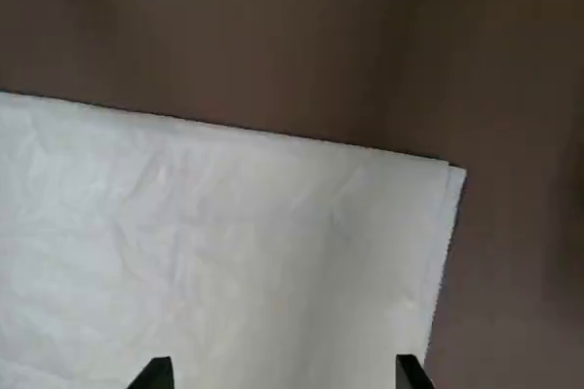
To reach the fabric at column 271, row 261, the hand has to go left.
The fingertips would draw level with the fabric after a forward move of 336mm.
